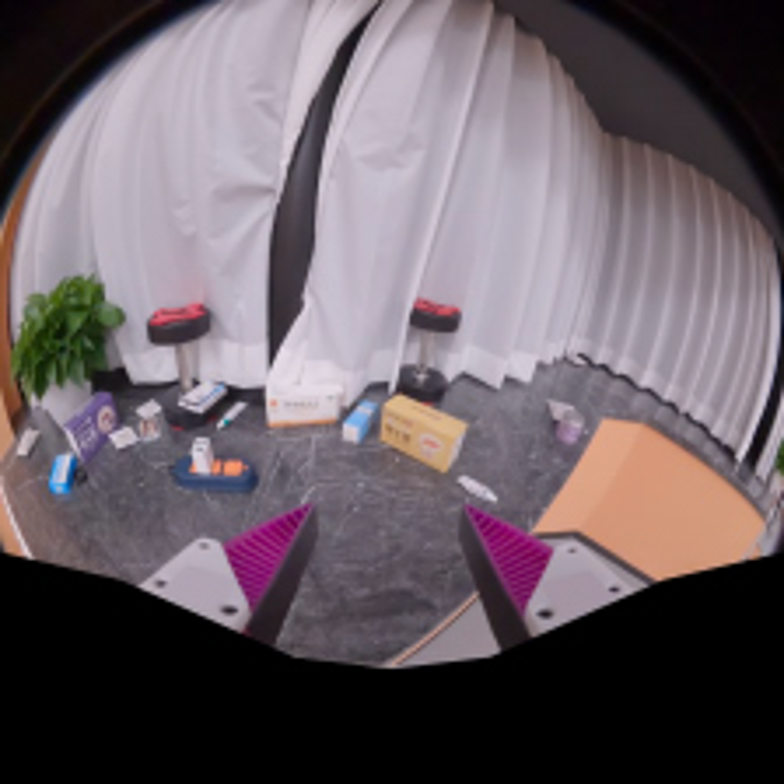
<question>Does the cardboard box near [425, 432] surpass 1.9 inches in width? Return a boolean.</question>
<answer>true</answer>
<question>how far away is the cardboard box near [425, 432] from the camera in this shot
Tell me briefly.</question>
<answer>Around 24.5 inches.</answer>
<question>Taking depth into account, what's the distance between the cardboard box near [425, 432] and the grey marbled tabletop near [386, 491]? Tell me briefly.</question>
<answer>It's about 5.7 inches.</answer>
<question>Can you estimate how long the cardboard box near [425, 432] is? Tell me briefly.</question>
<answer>Somewhere around 7.1 inches.</answer>
